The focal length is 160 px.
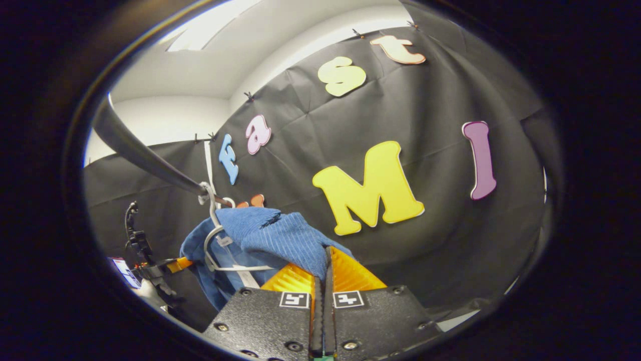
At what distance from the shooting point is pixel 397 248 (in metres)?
0.487

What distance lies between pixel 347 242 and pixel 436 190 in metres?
0.387

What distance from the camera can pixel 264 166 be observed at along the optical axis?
76.8 centimetres

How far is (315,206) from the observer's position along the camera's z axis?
0.637 m

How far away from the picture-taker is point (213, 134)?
3.572ft

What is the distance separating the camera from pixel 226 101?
1.706 m

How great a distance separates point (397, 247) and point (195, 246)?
593 mm

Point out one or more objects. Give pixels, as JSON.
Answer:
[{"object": "rail", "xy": [145, 155]}]

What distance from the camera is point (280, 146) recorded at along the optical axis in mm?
713

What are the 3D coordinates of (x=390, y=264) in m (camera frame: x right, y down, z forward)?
(0.257, 0.342, 0.498)

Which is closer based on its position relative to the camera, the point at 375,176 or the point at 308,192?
the point at 375,176

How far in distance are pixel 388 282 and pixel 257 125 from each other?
1.084 metres

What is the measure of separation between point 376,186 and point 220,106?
2.310 meters

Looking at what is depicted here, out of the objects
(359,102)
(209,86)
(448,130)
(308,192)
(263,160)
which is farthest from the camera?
(209,86)

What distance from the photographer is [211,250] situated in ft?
0.770

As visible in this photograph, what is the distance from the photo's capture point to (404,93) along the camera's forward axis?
0.429 m

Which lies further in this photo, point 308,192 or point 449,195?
point 308,192

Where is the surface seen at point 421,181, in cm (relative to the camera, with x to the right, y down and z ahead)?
(31.4, -1.0, 44.0)
